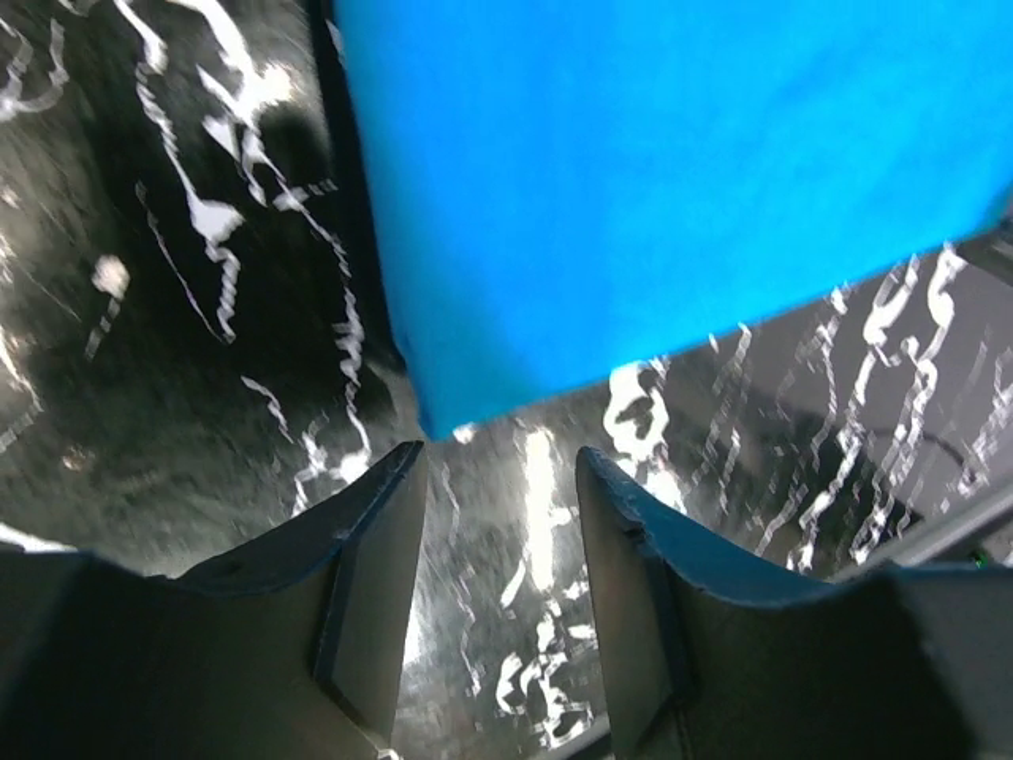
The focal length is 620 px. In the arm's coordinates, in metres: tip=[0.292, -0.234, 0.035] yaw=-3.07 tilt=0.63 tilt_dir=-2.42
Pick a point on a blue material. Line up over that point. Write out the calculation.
Blue material: at (610, 181)
Going straight down, the gripper lands at: (473, 436)
Gap right in the image: about 0.032 m
Gap up in the image: about 0.063 m
Image right, in the arm's axes = (cos(yaw), sin(yaw)) = (cos(-3.07), sin(-3.07)) = (-0.997, -0.072)
Image up, in the arm's axes = (-sin(yaw), cos(yaw)) = (0.072, -0.997)
Move = gap right * image right + gap up * image up = 0.032 * (-0.997, -0.072) + 0.063 * (0.072, -0.997) = (-0.027, -0.065) m
New position = tip + move = (0.292, -0.234) + (-0.027, -0.065) = (0.265, -0.299) m
Length of the move = sqrt((-0.027)^2 + (-0.065)^2) = 0.070 m
Already lined up (within 0.02 m)? 0.070 >= 0.02, so no
